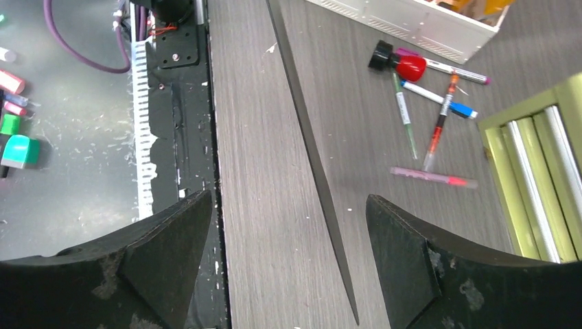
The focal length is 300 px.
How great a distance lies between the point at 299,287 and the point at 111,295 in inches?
15.54

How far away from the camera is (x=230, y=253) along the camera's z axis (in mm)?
447

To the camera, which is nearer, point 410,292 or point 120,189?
point 410,292

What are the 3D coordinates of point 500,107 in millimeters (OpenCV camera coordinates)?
(301, -84, 426)

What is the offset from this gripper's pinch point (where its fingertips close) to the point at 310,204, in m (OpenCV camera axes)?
(0.030, 0.041, 0.292)

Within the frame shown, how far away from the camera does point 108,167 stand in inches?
18.81

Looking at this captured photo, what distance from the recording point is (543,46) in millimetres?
428

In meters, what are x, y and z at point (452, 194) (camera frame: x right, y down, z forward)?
(0.228, 0.041, 0.421)

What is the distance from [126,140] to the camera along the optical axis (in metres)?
0.479

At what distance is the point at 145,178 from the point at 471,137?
499 millimetres

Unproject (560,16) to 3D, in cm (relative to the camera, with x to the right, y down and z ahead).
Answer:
(39.0, -21.8, 43.0)

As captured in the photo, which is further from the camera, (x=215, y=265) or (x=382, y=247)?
(x=215, y=265)

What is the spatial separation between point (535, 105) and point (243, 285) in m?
0.429

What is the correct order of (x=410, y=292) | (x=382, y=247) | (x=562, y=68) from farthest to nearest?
(x=562, y=68) → (x=382, y=247) → (x=410, y=292)

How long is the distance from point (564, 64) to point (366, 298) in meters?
0.440

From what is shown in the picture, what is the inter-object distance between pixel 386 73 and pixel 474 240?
0.892 ft

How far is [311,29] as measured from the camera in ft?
1.536

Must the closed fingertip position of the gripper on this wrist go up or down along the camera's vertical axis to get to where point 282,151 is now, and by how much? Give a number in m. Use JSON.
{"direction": "up", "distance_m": 0.038}

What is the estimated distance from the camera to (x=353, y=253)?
16.84 inches

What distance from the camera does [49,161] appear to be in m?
0.489

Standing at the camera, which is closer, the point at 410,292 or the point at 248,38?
the point at 410,292

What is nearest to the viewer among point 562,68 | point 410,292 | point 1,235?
point 410,292

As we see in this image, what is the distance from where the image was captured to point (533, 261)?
0.069 m

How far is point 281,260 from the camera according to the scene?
43.8 centimetres

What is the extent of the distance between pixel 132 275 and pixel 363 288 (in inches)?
15.78

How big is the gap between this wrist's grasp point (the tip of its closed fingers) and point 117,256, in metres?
0.087

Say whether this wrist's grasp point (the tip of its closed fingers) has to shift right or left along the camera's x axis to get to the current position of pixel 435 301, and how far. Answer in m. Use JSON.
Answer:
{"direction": "right", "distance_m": 0.041}
